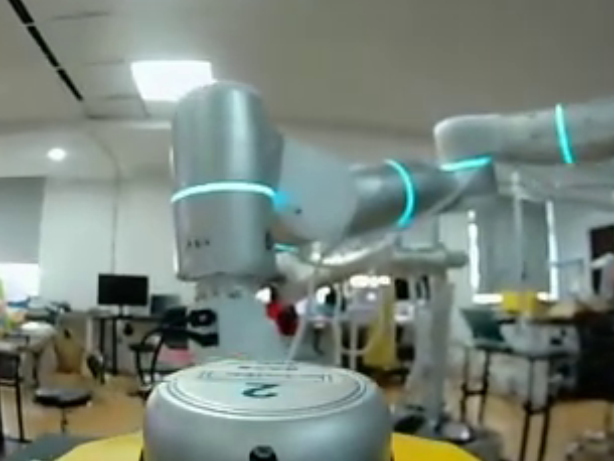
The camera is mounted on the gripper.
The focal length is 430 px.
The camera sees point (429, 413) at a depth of 207.8 centimeters.
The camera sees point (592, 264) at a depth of 454.7 centimeters.
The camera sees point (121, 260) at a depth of 437.4 centimeters.
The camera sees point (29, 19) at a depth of 200.0 centimeters.
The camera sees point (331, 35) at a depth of 261.7 centimeters.
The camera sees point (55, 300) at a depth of 412.0 centimeters.
